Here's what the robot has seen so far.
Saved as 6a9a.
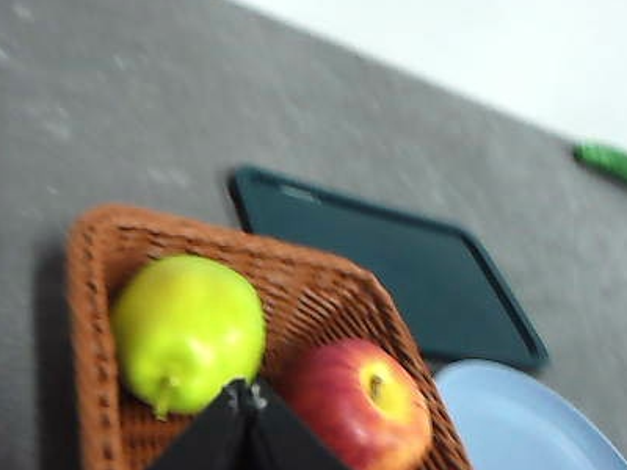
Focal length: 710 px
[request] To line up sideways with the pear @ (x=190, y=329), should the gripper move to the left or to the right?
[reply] left
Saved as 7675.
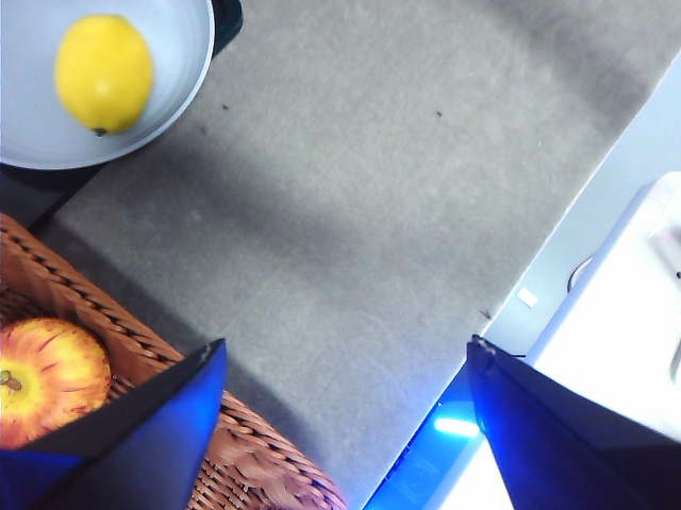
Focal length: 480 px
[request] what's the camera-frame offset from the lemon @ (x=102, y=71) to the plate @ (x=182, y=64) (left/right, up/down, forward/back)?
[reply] right: 0.03 meters, up: 0.03 meters and forward: 0.06 meters
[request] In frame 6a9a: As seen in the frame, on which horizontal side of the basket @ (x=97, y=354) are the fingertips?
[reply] right
